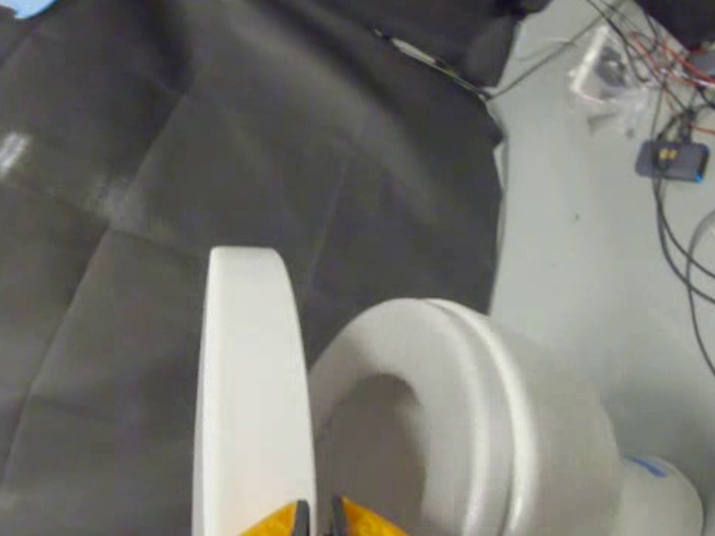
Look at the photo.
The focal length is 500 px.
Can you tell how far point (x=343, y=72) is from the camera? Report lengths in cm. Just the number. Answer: 89.3
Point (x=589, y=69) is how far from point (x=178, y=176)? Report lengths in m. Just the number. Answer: 0.712
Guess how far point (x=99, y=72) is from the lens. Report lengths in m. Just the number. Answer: 0.696
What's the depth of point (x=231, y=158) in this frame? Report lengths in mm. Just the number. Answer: 765
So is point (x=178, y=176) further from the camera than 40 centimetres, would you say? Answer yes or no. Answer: Yes
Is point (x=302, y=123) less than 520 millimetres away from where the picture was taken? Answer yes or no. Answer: No
